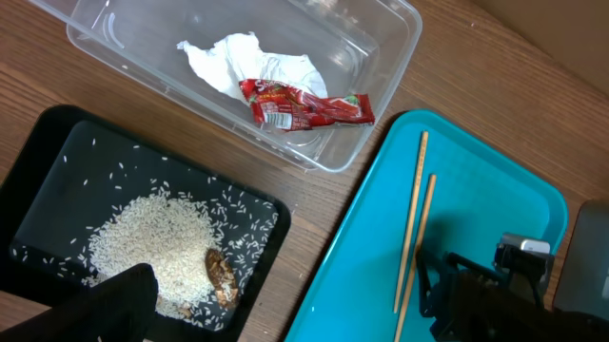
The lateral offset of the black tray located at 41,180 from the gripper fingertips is 280 mm to the left.
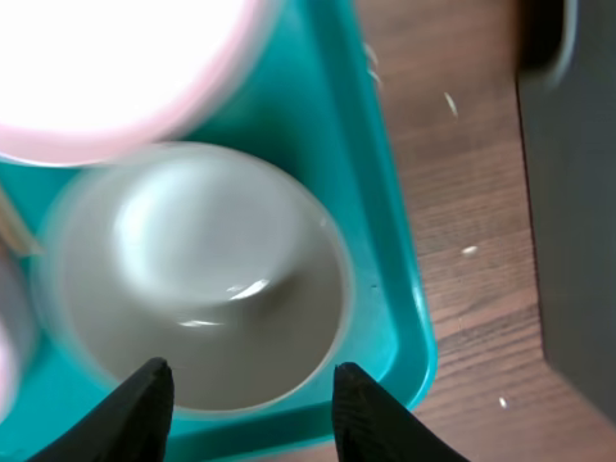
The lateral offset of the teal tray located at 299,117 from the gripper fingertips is 20 mm to the right.
